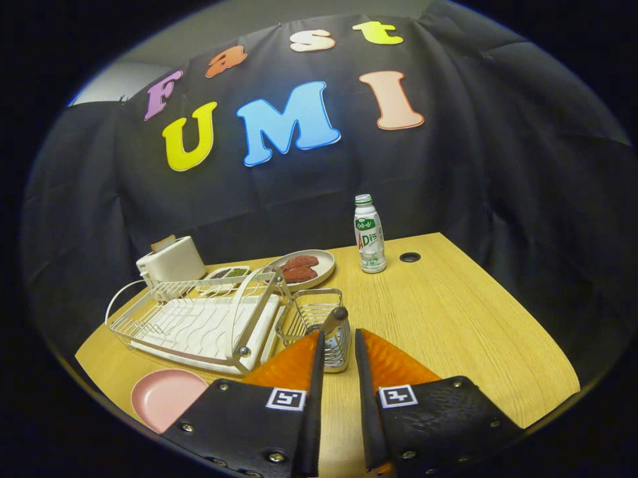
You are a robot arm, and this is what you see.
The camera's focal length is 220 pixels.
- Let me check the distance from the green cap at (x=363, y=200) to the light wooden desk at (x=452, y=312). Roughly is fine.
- 313 millimeters
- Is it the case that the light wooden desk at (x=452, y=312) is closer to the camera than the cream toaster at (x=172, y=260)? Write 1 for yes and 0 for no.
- 1
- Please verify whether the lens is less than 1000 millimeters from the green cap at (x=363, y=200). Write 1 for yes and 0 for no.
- 1
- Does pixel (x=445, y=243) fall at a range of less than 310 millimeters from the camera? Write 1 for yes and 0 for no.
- 0
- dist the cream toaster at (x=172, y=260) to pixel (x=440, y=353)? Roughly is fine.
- 709 millimeters
